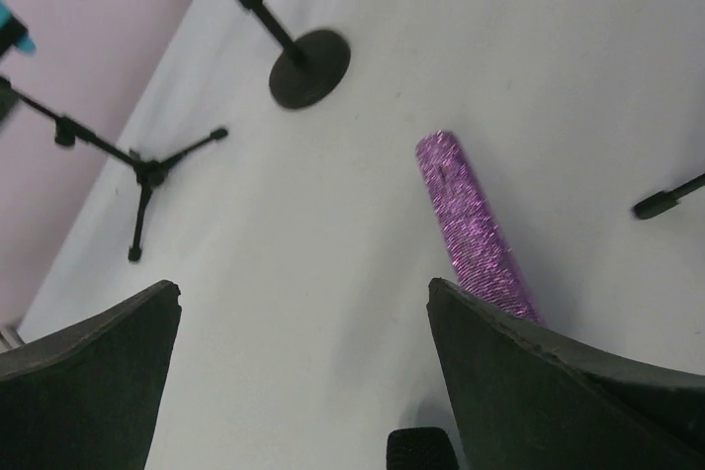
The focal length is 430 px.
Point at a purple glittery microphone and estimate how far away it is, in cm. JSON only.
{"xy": [488, 276], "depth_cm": 27.4}
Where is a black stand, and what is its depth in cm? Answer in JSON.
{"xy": [311, 64], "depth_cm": 49.5}
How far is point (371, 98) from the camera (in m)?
0.445
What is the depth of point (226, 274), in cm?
46.7
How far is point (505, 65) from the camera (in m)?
0.371
